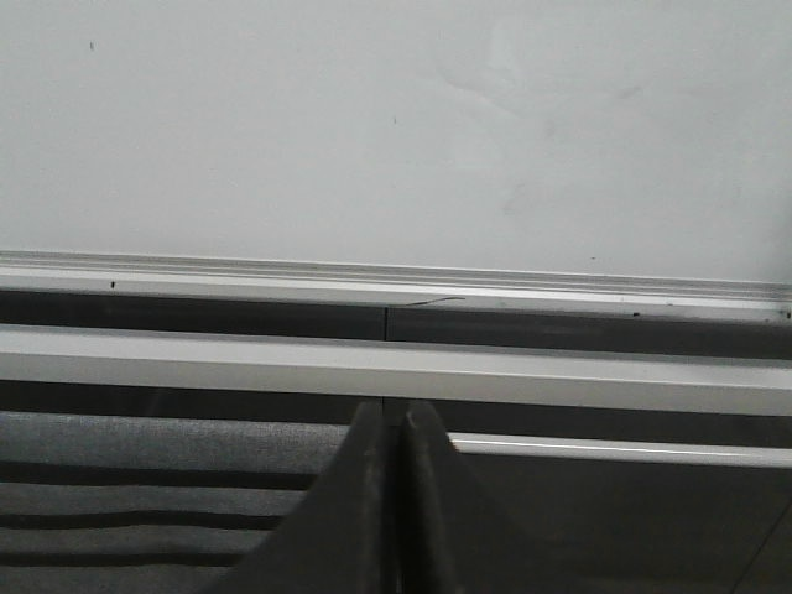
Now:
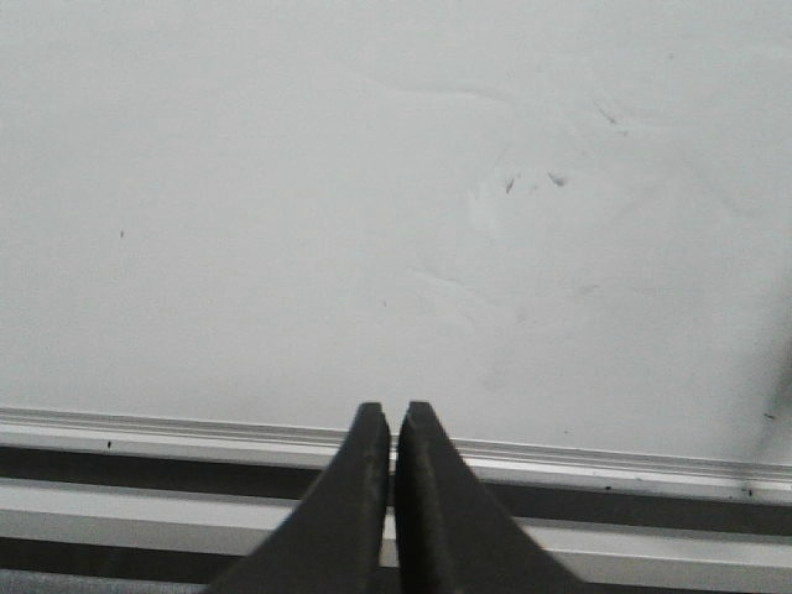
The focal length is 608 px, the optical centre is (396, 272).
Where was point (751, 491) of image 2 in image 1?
[789, 314]
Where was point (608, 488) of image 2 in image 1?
[636, 314]
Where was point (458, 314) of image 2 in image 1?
[477, 129]
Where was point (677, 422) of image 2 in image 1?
[717, 242]
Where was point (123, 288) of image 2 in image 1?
[101, 113]
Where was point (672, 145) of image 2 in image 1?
out of view
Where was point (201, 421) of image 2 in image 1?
[205, 259]
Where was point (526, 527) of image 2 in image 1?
[548, 358]
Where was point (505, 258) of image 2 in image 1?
[532, 55]
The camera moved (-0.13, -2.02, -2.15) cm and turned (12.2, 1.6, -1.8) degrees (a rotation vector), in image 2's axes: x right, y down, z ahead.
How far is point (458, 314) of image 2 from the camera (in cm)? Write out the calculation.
Match in image 1: (477, 129)
Lens distortion: small
Without the rotation = (477, 129) rotated by (-12.2, -1.6, 1.8) degrees = (460, 264)
Disparity in y = 264 - 314 = -50 px
Pixels from centre = 264 - 272 = -8 px
Depth = (focal length × move down - pixels from centre × move ahead) / disparity = (608 × (-2.02) - (-8) × (-2.15)) / (-50) = (-1228.16 - 17.2) / (-50) = -1245.36 / (-50) = 24.9 cm
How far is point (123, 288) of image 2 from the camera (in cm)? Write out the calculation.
Match in image 1: (101, 113)
Lens distortion: small
Without the rotation = (101, 113) rotated by (-12.2, -1.6, 1.8) degrees = (93, 236)
Disparity in y = 236 - 288 = -52 px
Pixels from centre = 236 - 272 = -36 px
Depth = (focal length × move down - pixels from centre × move ahead) / disparity = (608 × (-2.02) - (-36) × (-2.15)) / (-52) = (-1228.16 - 77.4) / (-52) = -1305.56 / (-52) = 25.1 cm
